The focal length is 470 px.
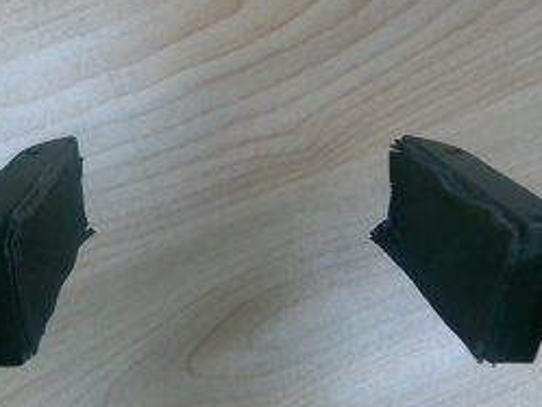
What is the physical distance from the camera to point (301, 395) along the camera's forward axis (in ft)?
0.529

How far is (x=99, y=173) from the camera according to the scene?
165mm

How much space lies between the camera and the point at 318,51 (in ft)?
0.605

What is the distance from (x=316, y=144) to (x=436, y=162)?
3.17 inches

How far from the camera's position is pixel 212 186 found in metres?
0.170

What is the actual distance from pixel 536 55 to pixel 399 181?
0.417 feet

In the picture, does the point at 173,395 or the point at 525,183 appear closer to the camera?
the point at 173,395

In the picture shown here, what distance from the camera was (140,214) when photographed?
164 millimetres

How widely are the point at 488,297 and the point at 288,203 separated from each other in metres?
0.094

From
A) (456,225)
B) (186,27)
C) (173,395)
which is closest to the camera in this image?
(456,225)

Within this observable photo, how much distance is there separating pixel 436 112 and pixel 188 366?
0.129 m

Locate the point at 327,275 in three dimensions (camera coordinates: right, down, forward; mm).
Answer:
(19, 25, 170)

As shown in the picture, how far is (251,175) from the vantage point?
172 mm

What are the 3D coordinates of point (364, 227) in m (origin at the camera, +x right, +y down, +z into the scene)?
(0.032, 0.008, 0.174)

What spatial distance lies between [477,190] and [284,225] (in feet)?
0.290

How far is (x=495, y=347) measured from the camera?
0.086 metres

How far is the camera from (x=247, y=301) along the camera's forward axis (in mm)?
164

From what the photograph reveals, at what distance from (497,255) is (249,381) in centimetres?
10.2

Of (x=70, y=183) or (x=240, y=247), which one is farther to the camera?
(x=240, y=247)

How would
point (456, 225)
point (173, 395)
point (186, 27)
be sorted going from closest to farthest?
point (456, 225) → point (173, 395) → point (186, 27)

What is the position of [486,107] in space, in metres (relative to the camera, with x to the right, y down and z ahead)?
(0.081, -0.037, 0.189)

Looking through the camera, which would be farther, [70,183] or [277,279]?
[277,279]

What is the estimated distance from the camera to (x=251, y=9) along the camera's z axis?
184 mm
